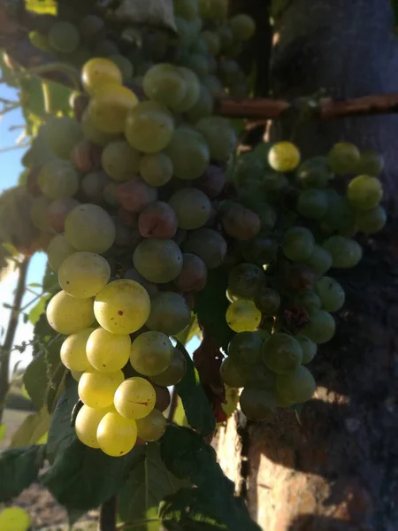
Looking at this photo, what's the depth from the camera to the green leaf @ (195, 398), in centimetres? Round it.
Roughly 25 centimetres.
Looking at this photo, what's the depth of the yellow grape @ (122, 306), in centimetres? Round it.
Roughly 21 centimetres.
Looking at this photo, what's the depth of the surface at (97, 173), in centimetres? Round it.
Roughly 24 centimetres.
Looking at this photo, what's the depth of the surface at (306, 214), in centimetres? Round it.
Roughly 29 centimetres.
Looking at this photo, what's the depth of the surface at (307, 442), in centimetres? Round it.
Roughly 28 centimetres.
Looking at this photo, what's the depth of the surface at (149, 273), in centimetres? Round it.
Roughly 22 centimetres.
